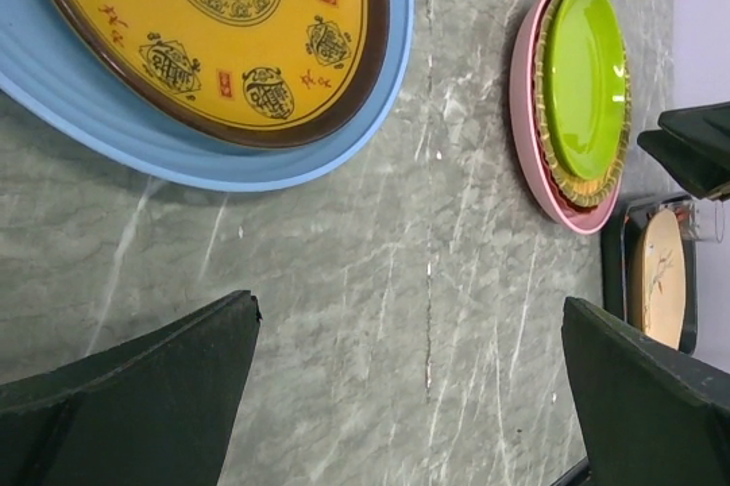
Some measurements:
Would lining up on the yellow-patterned dish located at <244, 23> mean heading right?
nope
How far do I shift left or right to line up with the blue plate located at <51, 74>?
left 108 millimetres
How far into the scene is the blue plate, counting from the camera?
157 millimetres
How far does the TCP still need to travel forward to reach the level of the yellow-patterned dish located at <244, 23>?
115 millimetres
